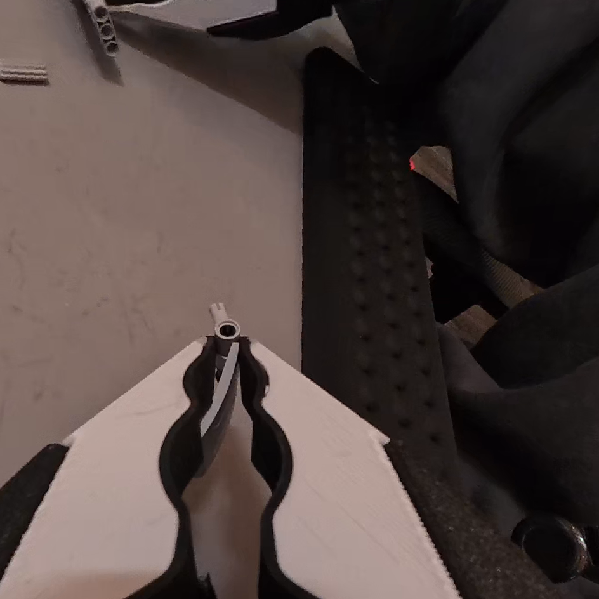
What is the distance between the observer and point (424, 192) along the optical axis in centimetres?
49.1

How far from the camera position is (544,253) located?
1.407ft

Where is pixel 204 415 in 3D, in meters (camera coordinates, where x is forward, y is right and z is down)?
(0.126, -0.026, 0.031)

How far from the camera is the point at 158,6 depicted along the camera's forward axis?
0.292 metres

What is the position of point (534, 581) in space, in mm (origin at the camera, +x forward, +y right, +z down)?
(69, 32, 40)

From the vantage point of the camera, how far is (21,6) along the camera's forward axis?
0.258 metres

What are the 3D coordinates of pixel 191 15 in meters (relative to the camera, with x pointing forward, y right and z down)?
(0.304, -0.063, -0.147)

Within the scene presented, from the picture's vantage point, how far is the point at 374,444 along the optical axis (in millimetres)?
94

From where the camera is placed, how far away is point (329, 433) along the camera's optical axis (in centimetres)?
9.6

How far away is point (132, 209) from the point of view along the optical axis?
0.236 m

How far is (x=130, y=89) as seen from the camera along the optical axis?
285 millimetres

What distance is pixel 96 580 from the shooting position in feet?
0.198
